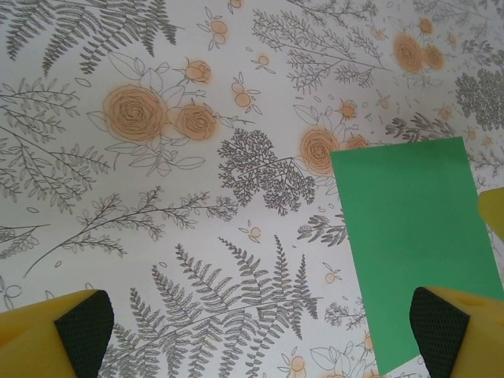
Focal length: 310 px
Along the approach axis, how far is the green sheet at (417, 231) ahead of the jaws? Around 6.9 in to go.
Identify whether the green sheet is left or right of the gripper in the image. Confirmed: right.
